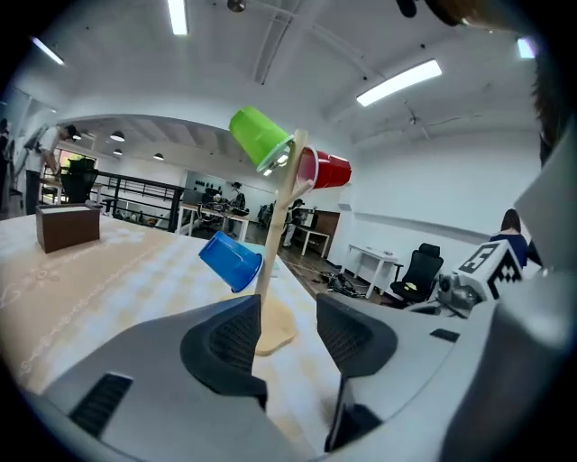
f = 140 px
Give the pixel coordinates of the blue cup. [229, 261]
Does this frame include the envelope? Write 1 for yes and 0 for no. 0
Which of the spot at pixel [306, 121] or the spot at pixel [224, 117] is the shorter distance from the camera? the spot at pixel [224, 117]
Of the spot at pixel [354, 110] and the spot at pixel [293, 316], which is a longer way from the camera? the spot at pixel [354, 110]
